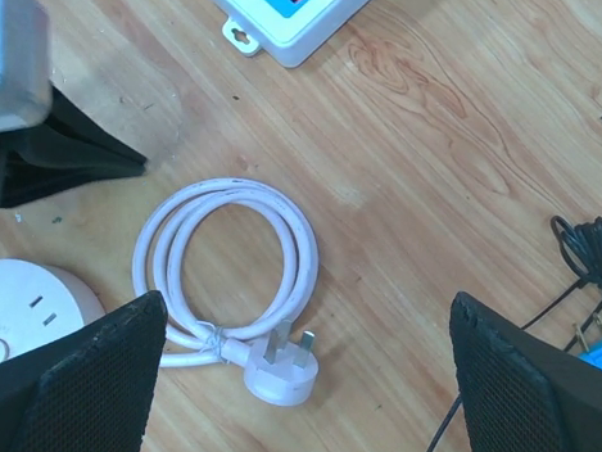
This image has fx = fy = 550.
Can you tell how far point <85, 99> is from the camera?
35.4 centimeters.
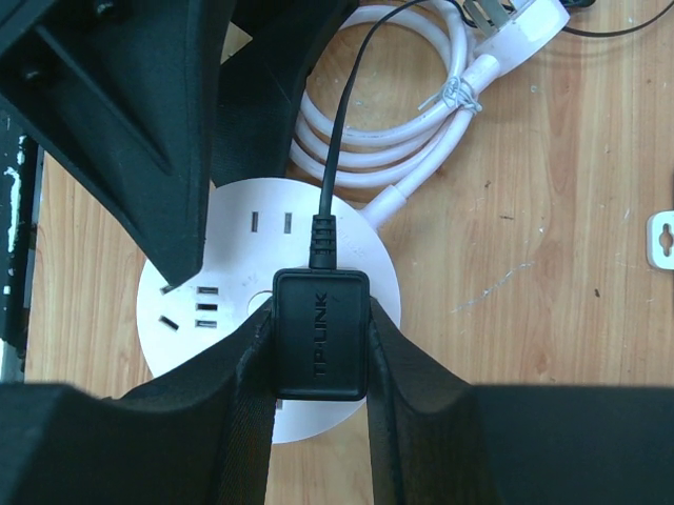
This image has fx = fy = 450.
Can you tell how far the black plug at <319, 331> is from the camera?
11.9 centimeters.
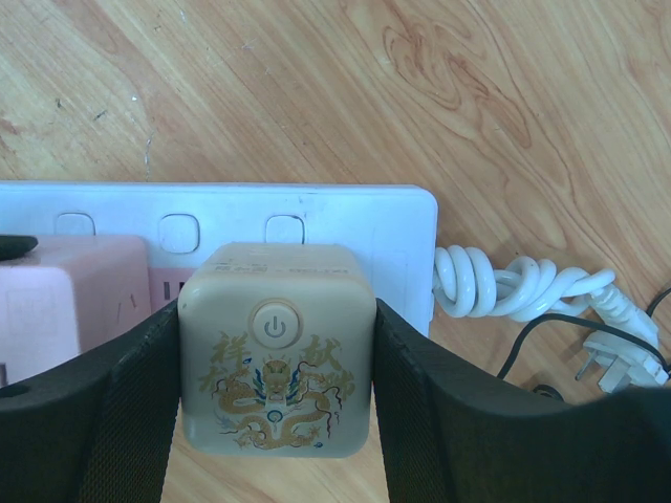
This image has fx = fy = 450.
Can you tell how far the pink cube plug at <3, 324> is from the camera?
11.5 centimeters.
